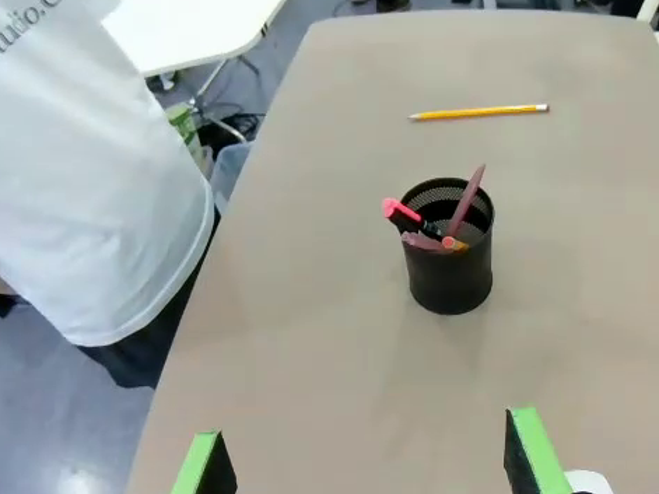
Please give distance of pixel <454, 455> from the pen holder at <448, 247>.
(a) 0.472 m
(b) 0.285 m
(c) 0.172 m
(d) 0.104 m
c
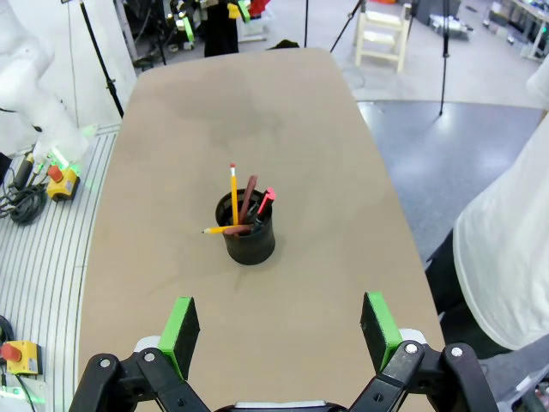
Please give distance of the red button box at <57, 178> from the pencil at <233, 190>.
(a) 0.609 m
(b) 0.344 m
a
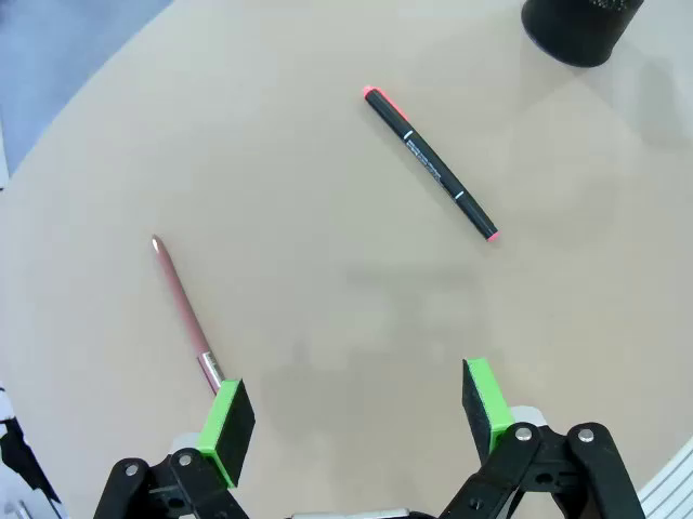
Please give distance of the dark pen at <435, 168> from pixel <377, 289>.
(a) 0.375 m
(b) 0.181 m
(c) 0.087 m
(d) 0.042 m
c
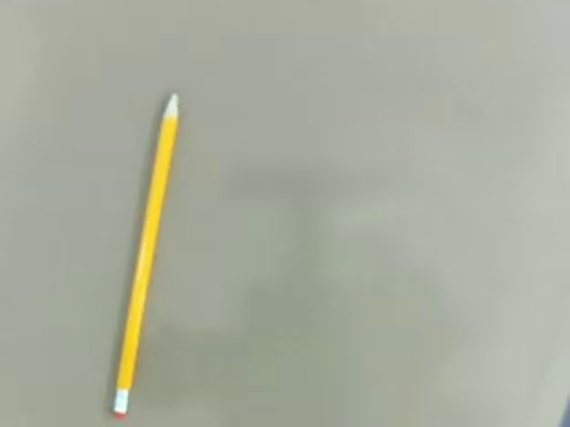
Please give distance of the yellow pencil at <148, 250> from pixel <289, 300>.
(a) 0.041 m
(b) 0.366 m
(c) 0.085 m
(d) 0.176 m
c
